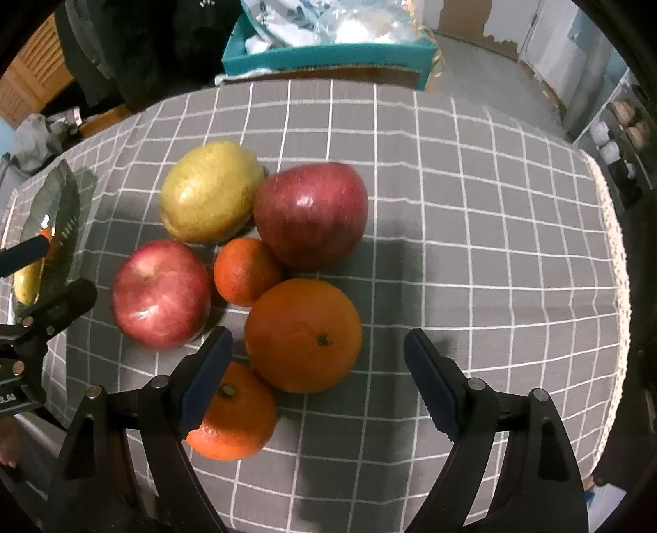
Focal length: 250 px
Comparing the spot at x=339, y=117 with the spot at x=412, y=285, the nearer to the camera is the spot at x=412, y=285.
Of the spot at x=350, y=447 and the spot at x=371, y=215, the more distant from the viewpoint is the spot at x=371, y=215.
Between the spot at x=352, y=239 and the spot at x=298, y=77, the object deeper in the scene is the spot at x=298, y=77.
